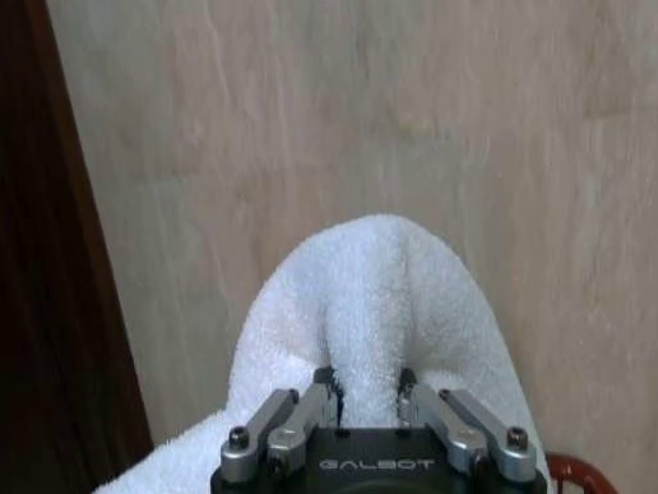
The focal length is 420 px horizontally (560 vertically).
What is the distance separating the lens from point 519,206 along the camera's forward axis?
0.364 m

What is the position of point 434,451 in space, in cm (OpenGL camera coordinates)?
(3.5, -5.0, -13.5)

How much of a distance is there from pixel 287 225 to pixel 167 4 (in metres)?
0.174

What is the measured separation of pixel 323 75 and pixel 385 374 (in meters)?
0.233

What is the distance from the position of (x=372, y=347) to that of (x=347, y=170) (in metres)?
0.206

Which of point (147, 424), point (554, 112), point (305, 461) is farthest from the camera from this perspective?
point (147, 424)

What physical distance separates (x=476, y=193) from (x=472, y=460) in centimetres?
27.2

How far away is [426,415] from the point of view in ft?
0.507

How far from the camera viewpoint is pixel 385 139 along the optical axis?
1.192ft

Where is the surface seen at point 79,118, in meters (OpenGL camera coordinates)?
(-0.231, 0.090, -0.388)

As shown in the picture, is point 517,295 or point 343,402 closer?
point 343,402

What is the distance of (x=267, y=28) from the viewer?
349mm

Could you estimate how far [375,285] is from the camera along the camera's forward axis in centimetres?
20.1

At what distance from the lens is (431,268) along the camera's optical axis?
0.713ft

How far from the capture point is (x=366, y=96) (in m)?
0.356

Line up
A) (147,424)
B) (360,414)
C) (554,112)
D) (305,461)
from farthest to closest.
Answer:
(147,424) > (554,112) > (360,414) > (305,461)

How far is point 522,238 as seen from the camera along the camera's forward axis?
37.1 centimetres

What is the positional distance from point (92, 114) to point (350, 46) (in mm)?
242

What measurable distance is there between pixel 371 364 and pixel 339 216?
0.206 m

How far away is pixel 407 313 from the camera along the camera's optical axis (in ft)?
0.656

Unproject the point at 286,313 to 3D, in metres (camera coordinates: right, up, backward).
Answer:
(-0.023, -0.027, -0.227)

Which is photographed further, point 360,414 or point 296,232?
point 296,232

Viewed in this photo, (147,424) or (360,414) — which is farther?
(147,424)
